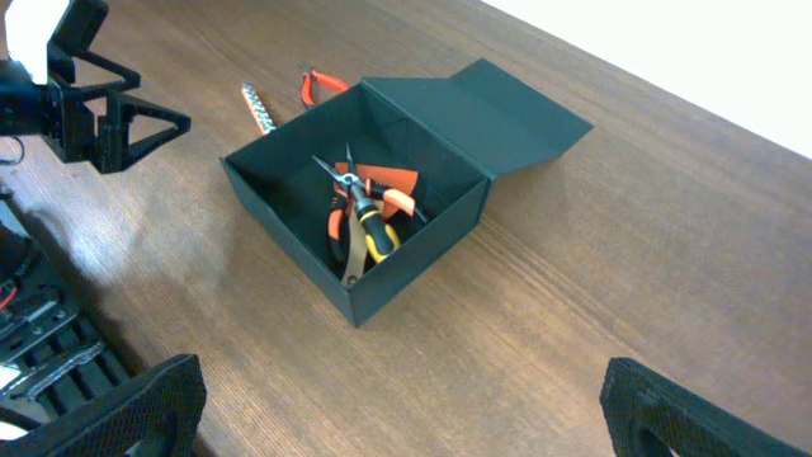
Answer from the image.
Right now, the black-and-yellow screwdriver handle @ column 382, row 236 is 315 millimetres from the gripper tips.
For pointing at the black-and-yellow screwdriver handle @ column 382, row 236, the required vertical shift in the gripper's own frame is down.
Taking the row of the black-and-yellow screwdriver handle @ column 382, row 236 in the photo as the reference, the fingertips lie below it.
